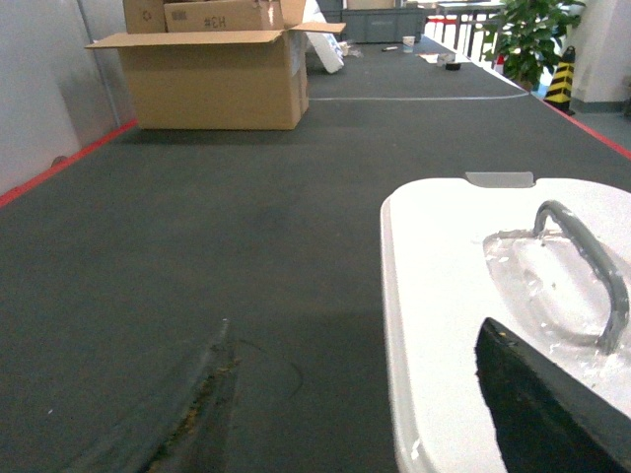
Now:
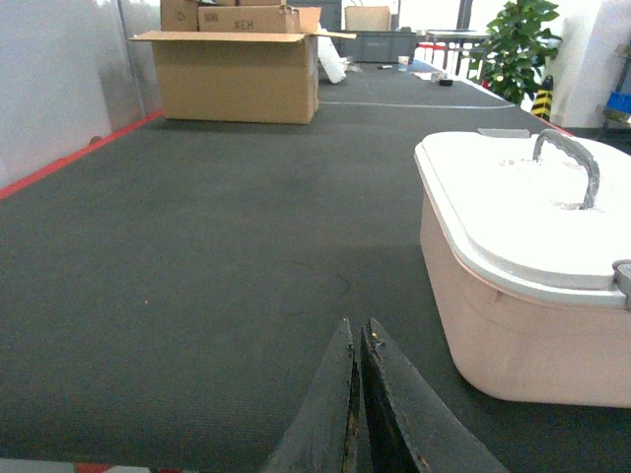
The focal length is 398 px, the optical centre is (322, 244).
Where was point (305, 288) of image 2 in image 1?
[246, 385]
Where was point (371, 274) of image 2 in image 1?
[331, 360]
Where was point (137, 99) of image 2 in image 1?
[109, 108]
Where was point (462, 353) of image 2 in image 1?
out of view
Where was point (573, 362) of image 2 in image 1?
out of view
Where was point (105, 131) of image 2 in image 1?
[71, 149]
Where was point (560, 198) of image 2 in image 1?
[566, 321]
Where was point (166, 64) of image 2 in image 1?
[133, 71]
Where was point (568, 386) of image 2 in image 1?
out of view
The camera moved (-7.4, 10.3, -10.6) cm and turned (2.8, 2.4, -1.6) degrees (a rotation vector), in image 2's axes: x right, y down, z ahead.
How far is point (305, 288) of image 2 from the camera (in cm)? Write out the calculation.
Same point in image 1: (246, 385)
Lens distortion: small
Corrected for the turn = (246, 385) rotated by (-2.8, -2.4, 1.6) degrees = (223, 406)
Disparity in y = 406 - 288 = 118 px
Pixels from centre = 406 - 244 = 162 px
Depth = (focal length * move down - pixels from centre * move ahead) / disparity = (398 * 10.3 - 162 * (-10.6)) / 118 = (4099.4 - (-1717.2)) / 118 = 5816.6 / 118 = 49.3 cm
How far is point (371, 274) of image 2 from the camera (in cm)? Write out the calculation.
Same point in image 1: (331, 360)
Lens distortion: small
Corrected for the turn = (331, 360) rotated by (-2.8, -2.4, 1.6) degrees = (311, 381)
Disparity in y = 381 - 274 = 107 px
Pixels from centre = 381 - 244 = 137 px
Depth = (focal length * move down - pixels from centre * move ahead) / disparity = (398 * 10.3 - 137 * (-10.6)) / 107 = (4099.4 - (-1452.2)) / 107 = 5551.6 / 107 = 51.9 cm
